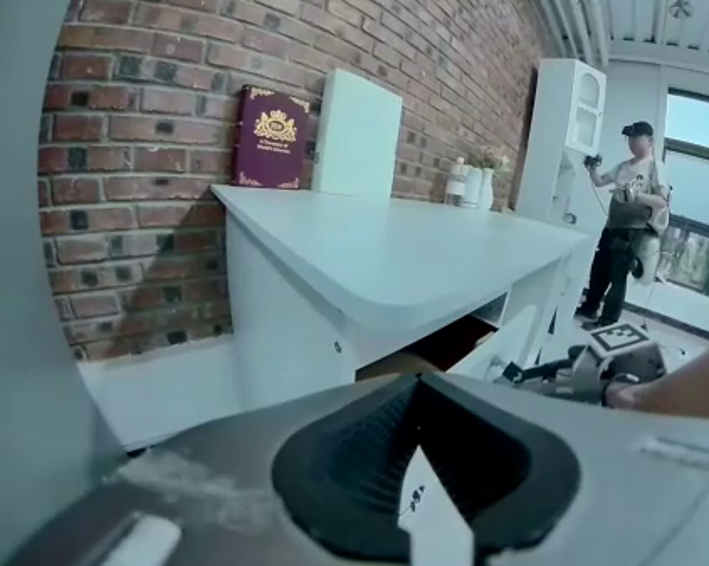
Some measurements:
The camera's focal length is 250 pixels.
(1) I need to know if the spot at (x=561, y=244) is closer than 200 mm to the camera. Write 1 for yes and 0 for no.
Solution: 0
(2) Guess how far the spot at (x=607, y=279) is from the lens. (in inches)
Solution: 54
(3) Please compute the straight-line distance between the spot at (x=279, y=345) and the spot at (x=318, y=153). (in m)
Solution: 0.50
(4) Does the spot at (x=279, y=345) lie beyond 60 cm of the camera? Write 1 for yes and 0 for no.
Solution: 0
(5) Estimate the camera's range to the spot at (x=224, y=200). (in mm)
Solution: 365
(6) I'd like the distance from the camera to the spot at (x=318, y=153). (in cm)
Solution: 60
